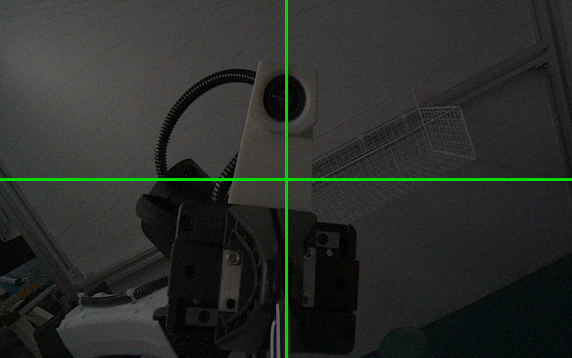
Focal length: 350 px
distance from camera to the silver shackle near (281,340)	9.5 cm
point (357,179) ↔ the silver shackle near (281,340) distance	61.5 cm
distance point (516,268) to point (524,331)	18.5 cm
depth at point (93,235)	68.6 cm
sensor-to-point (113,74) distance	64.7 cm
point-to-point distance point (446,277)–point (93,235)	74.7 cm
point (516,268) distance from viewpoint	75.4 cm
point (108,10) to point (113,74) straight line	9.7 cm
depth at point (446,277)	74.7 cm
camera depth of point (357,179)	69.2 cm
